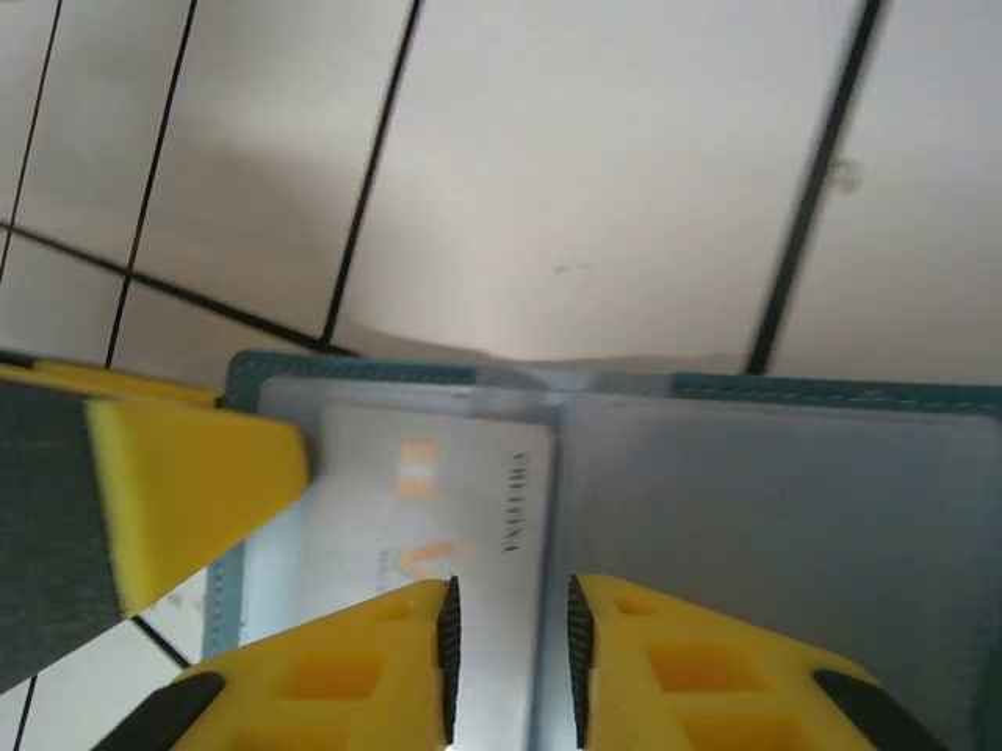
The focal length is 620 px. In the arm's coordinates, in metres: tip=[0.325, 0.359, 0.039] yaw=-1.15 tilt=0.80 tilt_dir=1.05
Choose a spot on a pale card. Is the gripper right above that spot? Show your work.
Pale card: at (429, 503)
Where the gripper would land: (567, 590)
Gap right in the picture ≈ -0.027 m
Gap up in the picture ≈ 0.015 m
Picture right, in the arm's axes = (cos(yaw), sin(yaw)) = (cos(-1.15), sin(-1.15)) = (0.408, -0.913)
Picture up, in the arm's axes = (-sin(yaw), cos(yaw)) = (0.913, 0.408)
Move = gap right × picture right + gap up × picture up = -0.027 × (0.408, -0.913) + 0.015 × (0.913, 0.408) = (0.003, 0.031) m
Goal = tip + move = (0.325, 0.359) + (0.003, 0.031) = (0.328, 0.390) m
Distance to move = √(0.003² + 0.031²) = 0.031 m
Lined up (within 0.02 m)? 0.031 ≥ 0.02, so no
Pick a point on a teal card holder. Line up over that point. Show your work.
Teal card holder: at (783, 517)
Where the gripper would land: (567, 590)
Gap right in the picture ≈ 0.035 m
Gap up in the picture ≈ 0.013 m
Picture right, in the arm's axes = (cos(yaw), sin(yaw)) = (cos(-1.15), sin(-1.15)) = (0.408, -0.913)
Picture up, in the arm's axes = (-sin(yaw), cos(yaw)) = (0.913, 0.408)
Move = gap right × picture right + gap up × picture up = 0.035 × (0.408, -0.913) + 0.013 × (0.913, 0.408) = (0.026, -0.027) m
Goal = tip + move = (0.325, 0.359) + (0.026, -0.027) = (0.351, 0.332) m
Distance to move = √(0.026² + (-0.027)²) = 0.037 m
Lined up before moving (within 0.02 m)? 0.037 ≥ 0.02, so no
